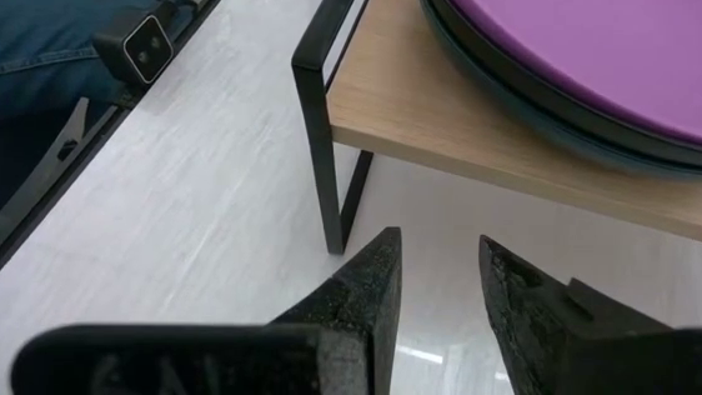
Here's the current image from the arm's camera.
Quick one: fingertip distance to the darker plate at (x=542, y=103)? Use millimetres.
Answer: The darker plate at (x=542, y=103) lies roughly 61 millimetres from the fingertips.
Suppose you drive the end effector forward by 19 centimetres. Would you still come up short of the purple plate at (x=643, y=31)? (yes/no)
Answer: No
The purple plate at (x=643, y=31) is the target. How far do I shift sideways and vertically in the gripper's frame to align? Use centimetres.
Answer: The sideways and vertical offset from the gripper's axis to the purple plate at (x=643, y=31) is 9.9 centimetres right and 5.2 centimetres up.
